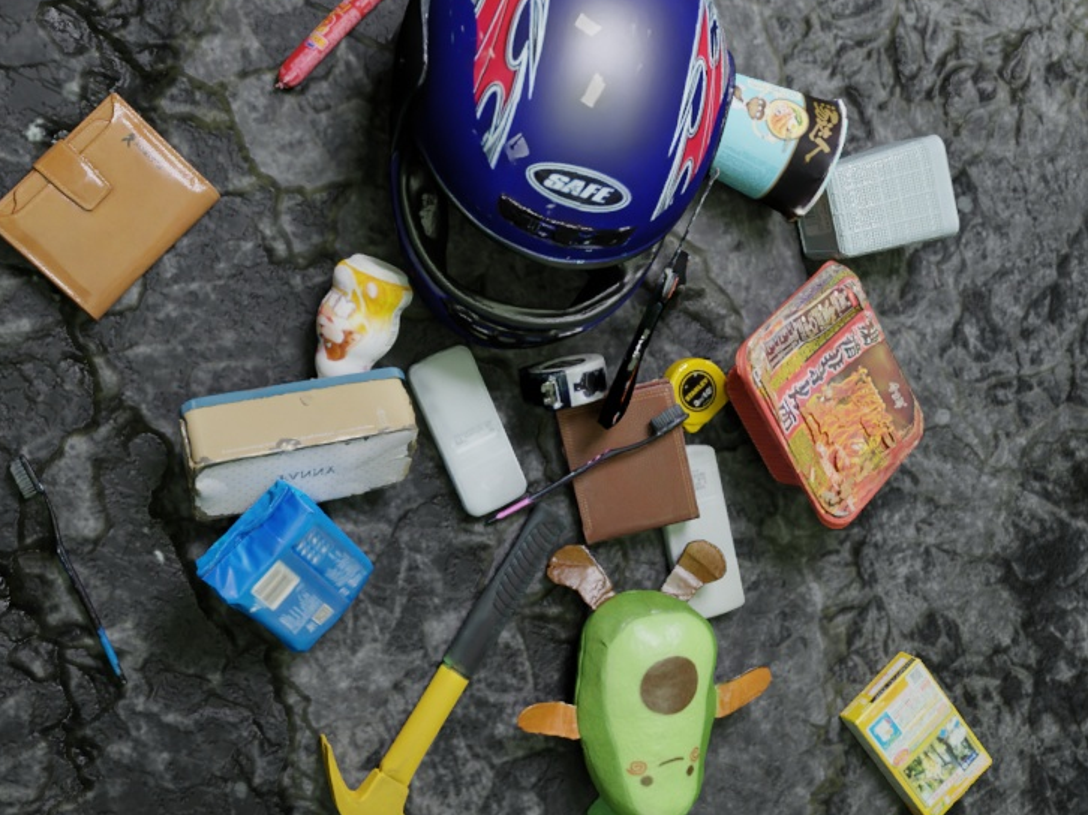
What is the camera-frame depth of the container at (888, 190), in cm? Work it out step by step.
Edge pixels: (797, 222), (953, 190)
Real size parallel to the image plane ≈ 13.9 cm
Size in pixels = √((953 − 797)² + (222 − 190)²) = 159 px
Focal length ≈ 1380 px
Depth = focal length × real size ÷ size in pixels = 1380 × 13.9 ÷ 159 = 120.6 cm
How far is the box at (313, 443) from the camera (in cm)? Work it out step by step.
Edge pixels: (187, 462), (417, 424)
Real size parallel to the image plane ≈ 17.4 cm
Size in pixels = √((417 − 187)² + (462 − 424)²) = 233 px
Depth = focal length × real size ÷ size in pixels = 1380 × 17.4 ÷ 233 = 103.1 cm
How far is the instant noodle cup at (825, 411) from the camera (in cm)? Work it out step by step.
Edge pixels: (760, 325), (899, 466)
Real size parallel to the image plane ≈ 17.0 cm
Size in pixels = √((899 − 760)² + (466 − 325)²) = 198 px
Depth = focal length × real size ÷ size in pixels = 1380 × 17.0 ÷ 198 = 118.5 cm
